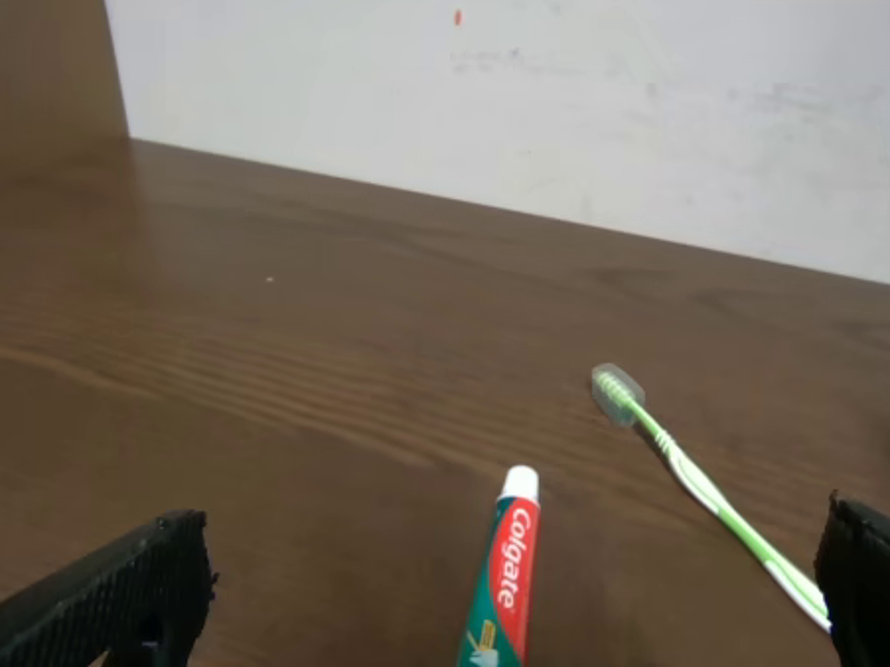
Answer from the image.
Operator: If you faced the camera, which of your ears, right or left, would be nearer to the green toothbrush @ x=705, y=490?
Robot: Left.
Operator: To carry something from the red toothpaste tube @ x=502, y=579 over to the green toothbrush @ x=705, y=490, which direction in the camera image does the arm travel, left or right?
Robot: Right.
